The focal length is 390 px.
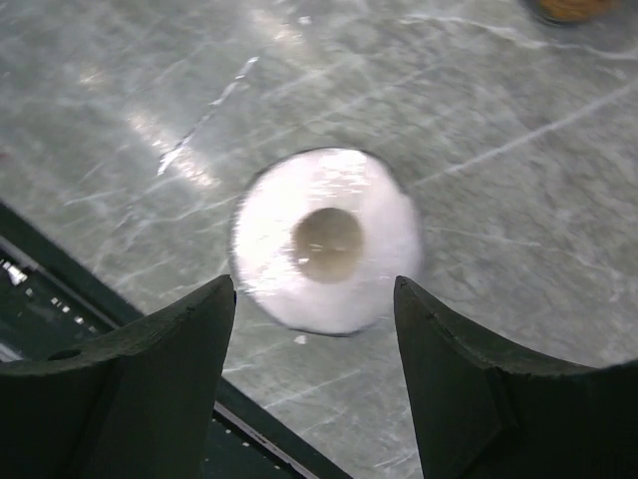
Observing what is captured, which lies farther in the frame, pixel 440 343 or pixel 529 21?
pixel 529 21

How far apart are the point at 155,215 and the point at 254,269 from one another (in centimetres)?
14.6

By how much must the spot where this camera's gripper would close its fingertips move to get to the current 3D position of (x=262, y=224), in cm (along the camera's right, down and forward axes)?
(-2.6, -2.5, 4.5)

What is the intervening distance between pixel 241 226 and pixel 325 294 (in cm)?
5.5

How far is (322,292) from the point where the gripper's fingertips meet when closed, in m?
0.054

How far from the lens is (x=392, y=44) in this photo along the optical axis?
0.904 feet

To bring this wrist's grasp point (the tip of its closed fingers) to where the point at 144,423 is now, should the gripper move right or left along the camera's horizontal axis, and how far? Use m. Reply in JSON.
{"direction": "left", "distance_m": 0.031}

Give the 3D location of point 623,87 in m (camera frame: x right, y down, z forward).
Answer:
(0.217, -0.109, 0.283)

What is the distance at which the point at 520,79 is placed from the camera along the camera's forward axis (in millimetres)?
282

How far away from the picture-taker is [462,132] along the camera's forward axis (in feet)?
0.952

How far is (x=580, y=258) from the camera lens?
315mm

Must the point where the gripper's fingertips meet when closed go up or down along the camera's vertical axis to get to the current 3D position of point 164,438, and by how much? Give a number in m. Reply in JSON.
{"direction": "down", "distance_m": 0.027}

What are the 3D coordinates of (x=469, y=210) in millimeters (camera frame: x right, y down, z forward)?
(111, -21, 304)

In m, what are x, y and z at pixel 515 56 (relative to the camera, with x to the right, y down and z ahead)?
(0.135, -0.129, 0.278)

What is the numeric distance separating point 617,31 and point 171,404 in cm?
35.5

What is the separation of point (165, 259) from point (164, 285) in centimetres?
2.2

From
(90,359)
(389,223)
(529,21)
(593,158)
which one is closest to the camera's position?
(90,359)

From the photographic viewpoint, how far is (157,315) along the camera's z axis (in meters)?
0.102

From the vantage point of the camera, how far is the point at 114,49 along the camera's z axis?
27.5cm

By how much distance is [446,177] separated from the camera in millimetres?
298

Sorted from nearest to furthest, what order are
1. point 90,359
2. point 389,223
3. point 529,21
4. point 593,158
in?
point 90,359
point 389,223
point 529,21
point 593,158

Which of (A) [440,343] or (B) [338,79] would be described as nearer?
(A) [440,343]

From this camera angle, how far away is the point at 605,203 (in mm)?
304

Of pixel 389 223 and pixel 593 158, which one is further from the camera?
pixel 593 158

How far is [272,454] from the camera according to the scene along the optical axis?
0.359 meters

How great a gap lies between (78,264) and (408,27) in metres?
0.312

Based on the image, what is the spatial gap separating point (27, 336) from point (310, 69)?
1.046 feet
